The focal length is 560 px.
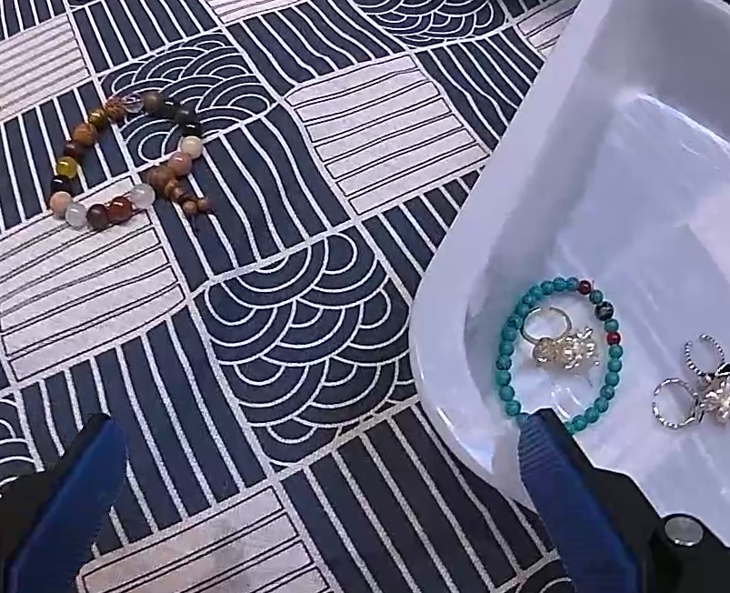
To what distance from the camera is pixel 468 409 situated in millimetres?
127

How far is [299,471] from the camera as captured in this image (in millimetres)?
179

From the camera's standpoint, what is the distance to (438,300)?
0.458 ft

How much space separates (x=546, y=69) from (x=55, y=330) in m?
0.206

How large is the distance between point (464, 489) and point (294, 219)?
12.2 centimetres

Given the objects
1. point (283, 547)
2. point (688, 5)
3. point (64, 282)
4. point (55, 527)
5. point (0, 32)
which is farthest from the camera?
point (0, 32)

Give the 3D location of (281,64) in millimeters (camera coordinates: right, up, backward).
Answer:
(-41, 116, -262)

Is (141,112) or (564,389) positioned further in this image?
(141,112)

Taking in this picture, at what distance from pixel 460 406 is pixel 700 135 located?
0.839ft

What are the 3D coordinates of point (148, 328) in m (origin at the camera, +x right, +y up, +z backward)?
(-0.079, -0.012, -0.194)

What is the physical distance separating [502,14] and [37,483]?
31.6cm

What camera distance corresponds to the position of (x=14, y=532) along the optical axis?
6.7 centimetres

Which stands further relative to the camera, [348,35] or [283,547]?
[348,35]

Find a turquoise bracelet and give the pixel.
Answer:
(563, 355)

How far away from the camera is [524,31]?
11.42 inches

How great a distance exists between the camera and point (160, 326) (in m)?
0.196

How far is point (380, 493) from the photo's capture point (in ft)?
0.585

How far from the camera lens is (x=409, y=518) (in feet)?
0.575
